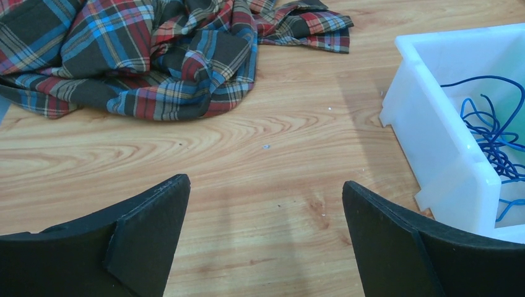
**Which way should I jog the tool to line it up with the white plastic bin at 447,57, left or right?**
right

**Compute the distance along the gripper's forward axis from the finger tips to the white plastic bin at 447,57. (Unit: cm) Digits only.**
13.8

